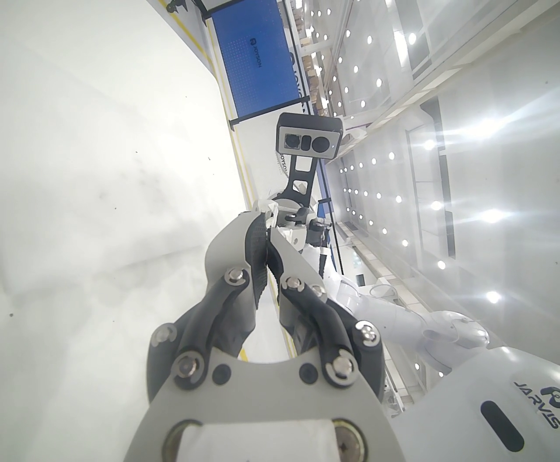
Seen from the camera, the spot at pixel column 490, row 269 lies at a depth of 351.5 centimeters.
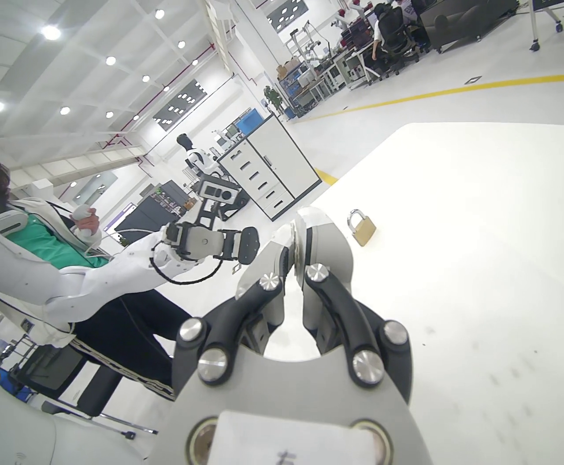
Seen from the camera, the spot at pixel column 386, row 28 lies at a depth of 336.3 centimeters.
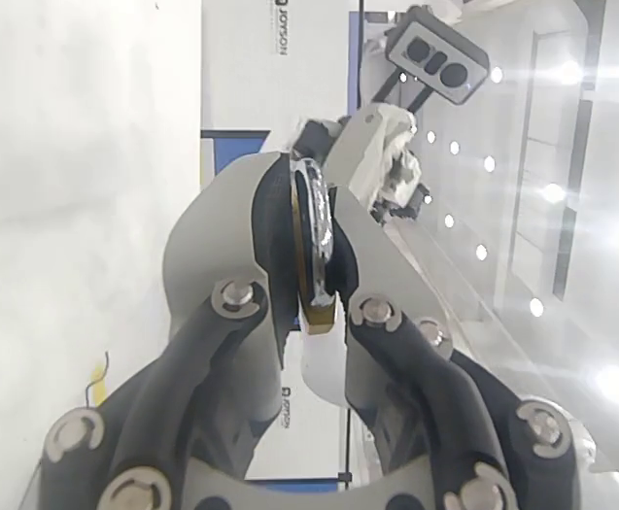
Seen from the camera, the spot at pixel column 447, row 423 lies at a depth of 7.3 centimeters.
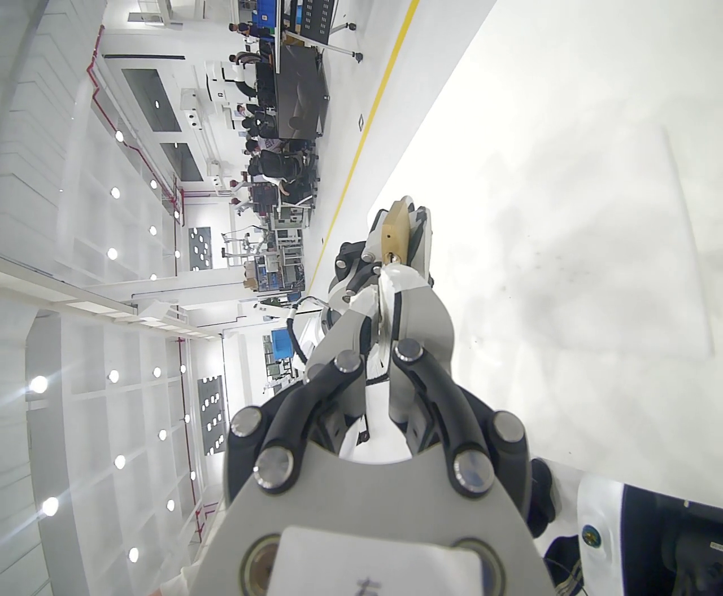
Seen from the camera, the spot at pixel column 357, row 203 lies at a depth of 295.1 centimeters.
